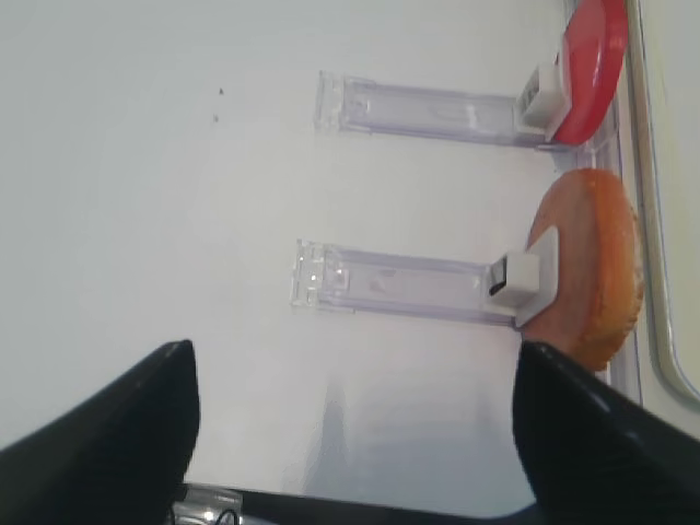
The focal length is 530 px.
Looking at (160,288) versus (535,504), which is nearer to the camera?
(535,504)

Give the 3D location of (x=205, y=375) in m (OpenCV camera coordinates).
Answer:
(-0.077, 0.073, 0.285)

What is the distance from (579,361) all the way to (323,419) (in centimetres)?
12.9

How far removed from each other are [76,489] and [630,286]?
0.198 meters

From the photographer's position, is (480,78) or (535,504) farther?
(480,78)

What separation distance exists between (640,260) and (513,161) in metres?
0.135

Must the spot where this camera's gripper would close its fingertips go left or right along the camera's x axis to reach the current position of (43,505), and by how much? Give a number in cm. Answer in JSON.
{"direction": "left", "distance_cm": 4.0}

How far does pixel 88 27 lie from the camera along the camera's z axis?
36.1 centimetres

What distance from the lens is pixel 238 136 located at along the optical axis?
335 mm

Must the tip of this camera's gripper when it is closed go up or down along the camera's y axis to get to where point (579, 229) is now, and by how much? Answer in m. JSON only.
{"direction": "up", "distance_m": 0.032}

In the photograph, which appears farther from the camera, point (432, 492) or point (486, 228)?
point (486, 228)

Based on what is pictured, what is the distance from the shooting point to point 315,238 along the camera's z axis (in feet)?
1.025

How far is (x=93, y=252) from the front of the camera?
30.7 centimetres

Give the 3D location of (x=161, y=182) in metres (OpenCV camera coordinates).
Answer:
(-0.114, -0.034, 0.323)

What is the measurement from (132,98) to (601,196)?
10.99 inches

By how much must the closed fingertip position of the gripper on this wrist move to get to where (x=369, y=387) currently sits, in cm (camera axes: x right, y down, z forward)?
(0.8, 5.1, 16.3)

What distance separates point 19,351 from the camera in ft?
0.943

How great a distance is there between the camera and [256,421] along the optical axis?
27.7cm

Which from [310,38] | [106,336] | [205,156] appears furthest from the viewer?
[310,38]

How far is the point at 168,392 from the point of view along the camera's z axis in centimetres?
11.1

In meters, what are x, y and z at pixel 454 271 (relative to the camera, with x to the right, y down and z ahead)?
(0.059, 0.019, 0.307)

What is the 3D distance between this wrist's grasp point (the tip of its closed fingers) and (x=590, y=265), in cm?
13.9

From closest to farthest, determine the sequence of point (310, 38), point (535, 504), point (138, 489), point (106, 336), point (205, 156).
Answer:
point (138, 489) < point (535, 504) < point (106, 336) < point (205, 156) < point (310, 38)

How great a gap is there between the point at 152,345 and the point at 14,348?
0.237ft

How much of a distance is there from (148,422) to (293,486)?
189mm

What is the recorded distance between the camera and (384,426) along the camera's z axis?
0.911 feet

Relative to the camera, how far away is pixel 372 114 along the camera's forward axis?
0.342 m
